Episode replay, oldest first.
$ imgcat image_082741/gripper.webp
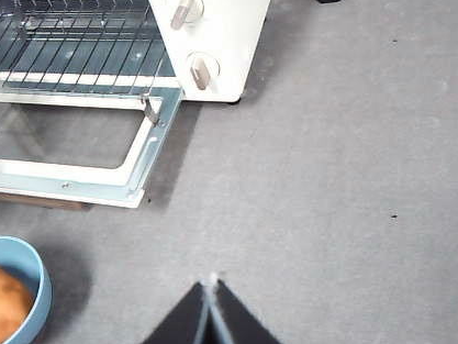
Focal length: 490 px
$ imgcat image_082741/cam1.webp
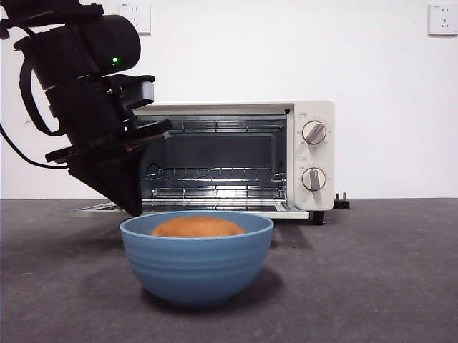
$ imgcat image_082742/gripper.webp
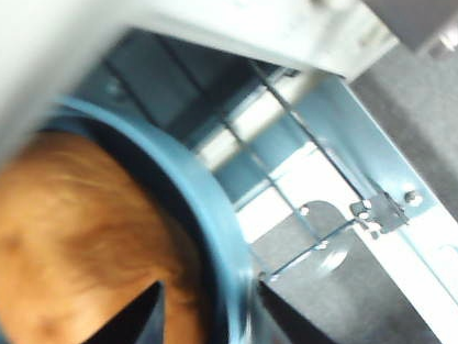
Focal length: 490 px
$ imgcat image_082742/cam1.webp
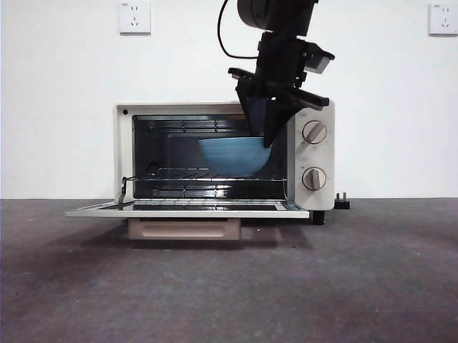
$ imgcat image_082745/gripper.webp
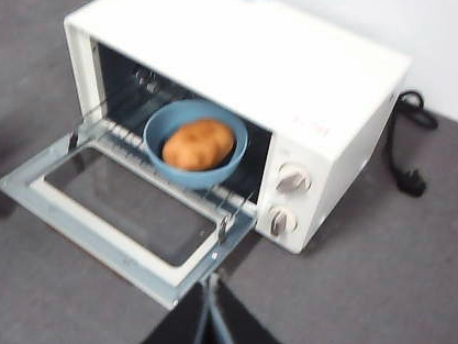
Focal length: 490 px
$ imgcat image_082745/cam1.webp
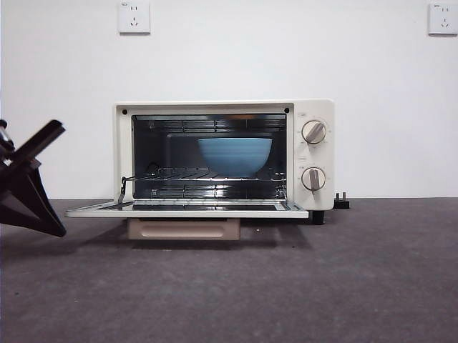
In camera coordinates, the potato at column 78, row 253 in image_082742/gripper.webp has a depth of 13.2 centimetres.
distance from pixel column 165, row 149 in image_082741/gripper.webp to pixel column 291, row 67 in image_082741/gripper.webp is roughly 18.6 centimetres
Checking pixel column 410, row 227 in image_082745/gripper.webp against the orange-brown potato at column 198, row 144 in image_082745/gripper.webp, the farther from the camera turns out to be pixel column 410, row 227 in image_082745/gripper.webp.
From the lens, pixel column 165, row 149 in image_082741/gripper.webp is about 57.2 centimetres away.
